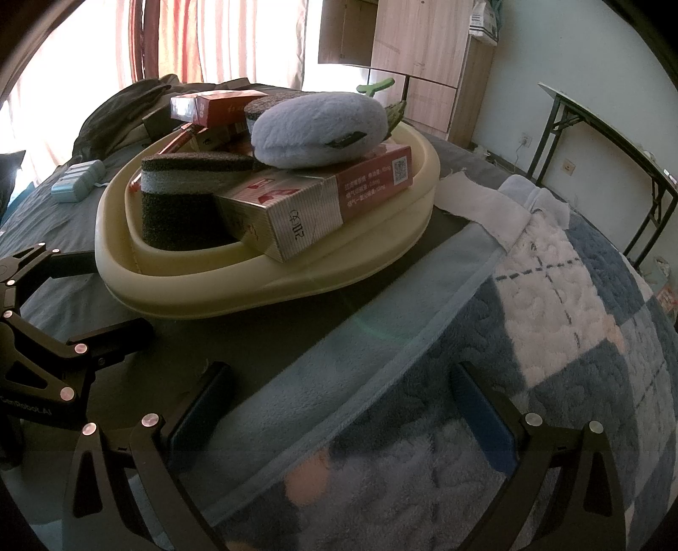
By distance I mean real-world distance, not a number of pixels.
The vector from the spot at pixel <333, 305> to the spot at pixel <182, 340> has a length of eighty-four millimetres.
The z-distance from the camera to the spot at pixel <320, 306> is one hundred thirty-seven millimetres.
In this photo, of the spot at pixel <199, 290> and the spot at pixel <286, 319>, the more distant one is the spot at pixel <286, 319>.
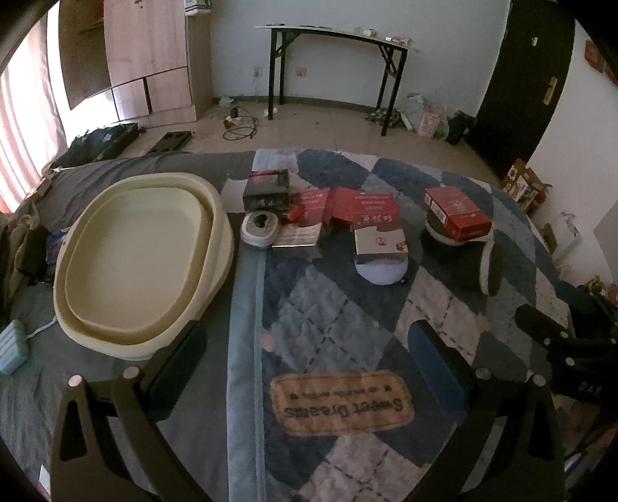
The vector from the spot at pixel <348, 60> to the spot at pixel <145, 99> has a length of one thousand six hundred fourteen millimetres.
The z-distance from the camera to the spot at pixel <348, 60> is one thousand four hundred five millimetres.
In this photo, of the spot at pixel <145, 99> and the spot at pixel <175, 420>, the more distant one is the spot at pixel <145, 99>.
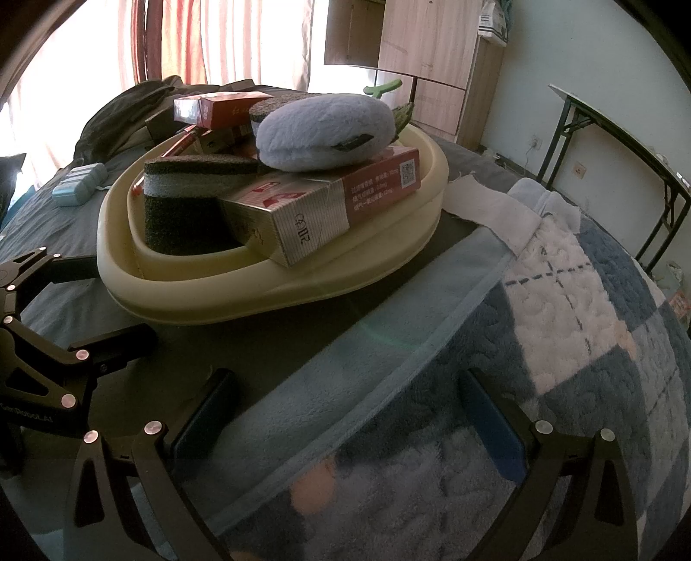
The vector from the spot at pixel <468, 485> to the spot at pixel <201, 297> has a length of one hundred twenty-one millimetres.
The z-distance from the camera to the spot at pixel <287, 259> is ninety-two millimetres.
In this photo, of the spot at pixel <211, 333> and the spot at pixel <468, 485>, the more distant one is the spot at pixel <211, 333>.
